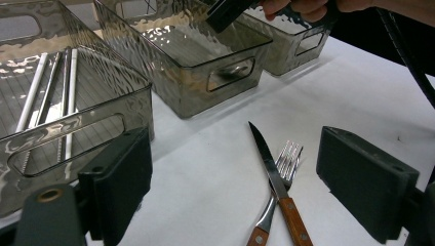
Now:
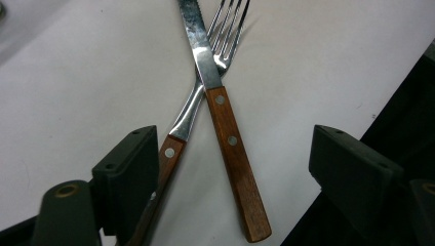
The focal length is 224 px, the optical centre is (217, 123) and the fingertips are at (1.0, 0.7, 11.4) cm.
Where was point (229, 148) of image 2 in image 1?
[302, 242]
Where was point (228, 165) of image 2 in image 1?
out of view
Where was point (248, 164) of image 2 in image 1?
out of view
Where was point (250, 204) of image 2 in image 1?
out of view
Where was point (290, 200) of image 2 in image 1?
out of view
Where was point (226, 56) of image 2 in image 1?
[288, 179]
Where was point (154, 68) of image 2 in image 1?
[241, 181]
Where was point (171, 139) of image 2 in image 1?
[259, 230]
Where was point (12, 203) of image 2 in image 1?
out of view
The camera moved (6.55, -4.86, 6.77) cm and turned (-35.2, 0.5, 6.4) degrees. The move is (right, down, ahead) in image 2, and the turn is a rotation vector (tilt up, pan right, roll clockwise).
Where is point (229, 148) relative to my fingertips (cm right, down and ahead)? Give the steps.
Same point in image 1: (302, 242)
Lens distortion: small
With the camera's turn undone = (302, 242) rotated by (35.2, -0.5, -6.4) degrees = (295, 86)
Parallax in x = 295 - 229 = 66 px
Pixels from centre = 295 - 217 = 78 px
Depth = (focal length * move right - pixels from centre * move ahead) / parallax = (224 * 6.55 - 78 * 6.77) / 66 = (1467.2 - 528.06) / 66 = 939.14 / 66 = 14.2 cm
Right of the camera = (x - centre x) * depth / focal length = (229 - 217) * 14.2 / 224 = 0.8 cm
Down from the camera = (y - centre y) * depth / focal length = (148 - 123) * 14.2 / 224 = 1.6 cm
Offset = (right, down, depth) - fingertips = (0.8, 1.6, 14.2) - (1.0, 0.7, 11.4) = (-0.2, 0.9, 2.8) cm
Would the fingertips close on that exact spot? no
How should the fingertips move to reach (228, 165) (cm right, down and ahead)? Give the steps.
Same point in image 1: out of view, so can't triangulate
Depth ≈ 13.7 cm
Right of the camera = (x - centre x) * depth / focal length = (228 - 217) * 13.7 / 224 = 0.7 cm
Down from the camera = (y - centre y) * depth / focal length = (165 - 123) * 13.7 / 224 = 2.6 cm
Offset = (right, down, depth) - fingertips = (0.7, 2.6, 13.7) - (1.0, 0.7, 11.4) = (-0.3, 1.9, 2.3) cm
Would the fingertips close on that exact spot? no
